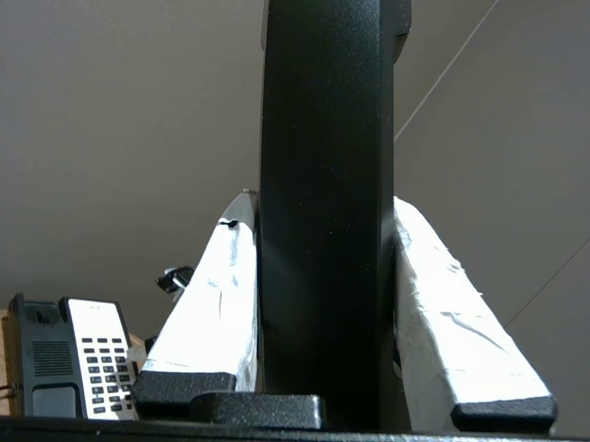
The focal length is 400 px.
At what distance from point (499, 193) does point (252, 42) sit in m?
0.650

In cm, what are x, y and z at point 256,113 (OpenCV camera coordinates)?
(-7.6, -21.2, 79.0)

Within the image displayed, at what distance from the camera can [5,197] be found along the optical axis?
0.577 metres

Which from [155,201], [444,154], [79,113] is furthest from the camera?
[444,154]

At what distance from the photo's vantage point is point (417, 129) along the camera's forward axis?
43.51 inches

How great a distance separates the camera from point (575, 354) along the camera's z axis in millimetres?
796

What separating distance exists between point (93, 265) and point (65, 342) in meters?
0.219

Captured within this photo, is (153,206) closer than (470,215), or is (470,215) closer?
(153,206)

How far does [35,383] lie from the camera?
0.481m

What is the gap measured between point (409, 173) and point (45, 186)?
0.863 meters

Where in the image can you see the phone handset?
(326, 214)

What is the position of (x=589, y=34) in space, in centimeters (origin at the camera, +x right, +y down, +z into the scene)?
(62.4, -39.7, 86.0)

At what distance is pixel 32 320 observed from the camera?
550 millimetres

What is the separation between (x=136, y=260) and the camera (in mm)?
804

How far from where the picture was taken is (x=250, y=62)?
28.33 inches

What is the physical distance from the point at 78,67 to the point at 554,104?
93.7 cm

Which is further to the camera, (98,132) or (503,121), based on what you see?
(503,121)

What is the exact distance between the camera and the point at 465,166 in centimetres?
100.2
